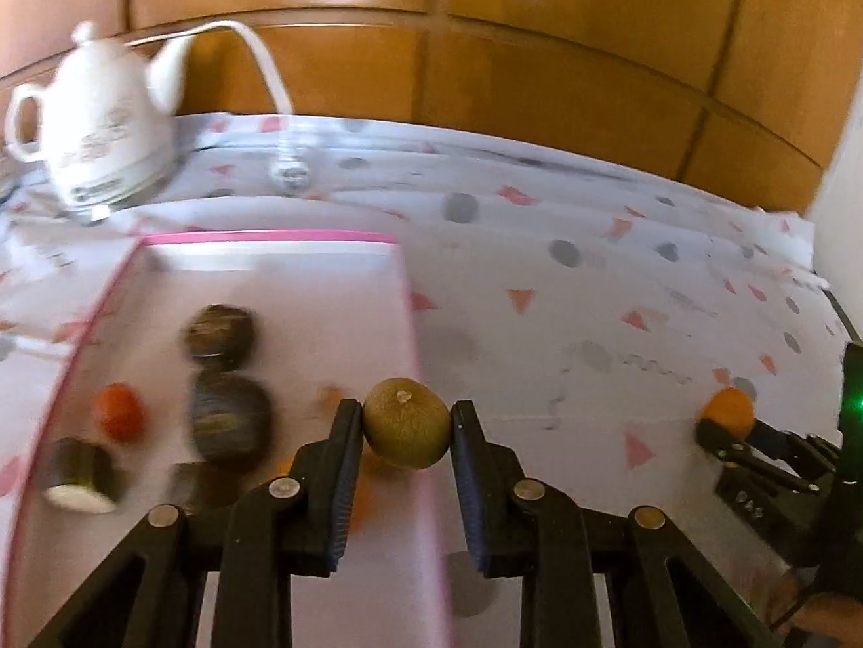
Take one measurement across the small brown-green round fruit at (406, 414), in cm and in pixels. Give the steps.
True size ≈ 2.7 cm
Edge pixels: (406, 377), (406, 469)
Apparent size = 469 - 377 = 92 px
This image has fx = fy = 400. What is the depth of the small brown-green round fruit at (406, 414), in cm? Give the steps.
Distance = focal length · true size / apparent size = 400 · 2.7 / 92 = 11.7 cm
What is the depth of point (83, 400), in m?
0.167
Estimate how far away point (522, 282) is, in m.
0.294
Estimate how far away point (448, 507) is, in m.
0.167
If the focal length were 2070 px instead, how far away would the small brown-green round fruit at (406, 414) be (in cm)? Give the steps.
Distance = focal length · true size / apparent size = 2070 · 2.7 / 92 = 60.8 cm
